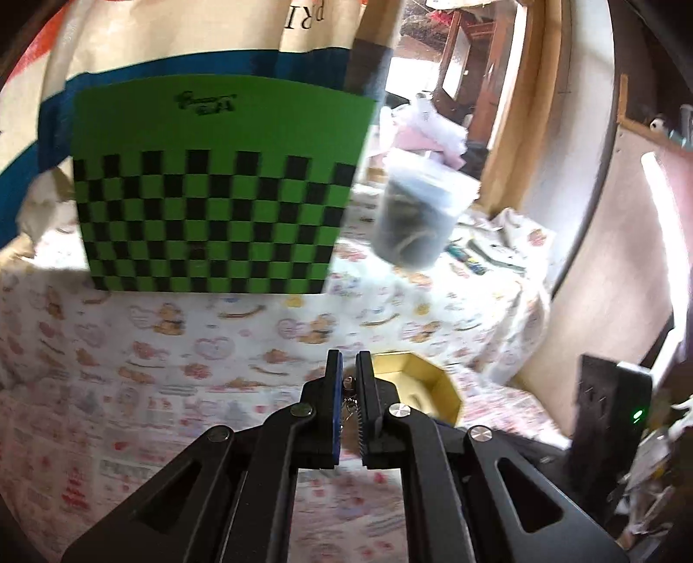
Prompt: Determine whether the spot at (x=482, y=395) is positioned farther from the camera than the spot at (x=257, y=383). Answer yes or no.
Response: yes

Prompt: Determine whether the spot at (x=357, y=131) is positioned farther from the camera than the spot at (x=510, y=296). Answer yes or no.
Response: no

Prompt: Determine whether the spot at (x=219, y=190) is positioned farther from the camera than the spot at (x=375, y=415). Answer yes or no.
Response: yes

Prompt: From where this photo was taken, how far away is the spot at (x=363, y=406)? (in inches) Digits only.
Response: 3.3

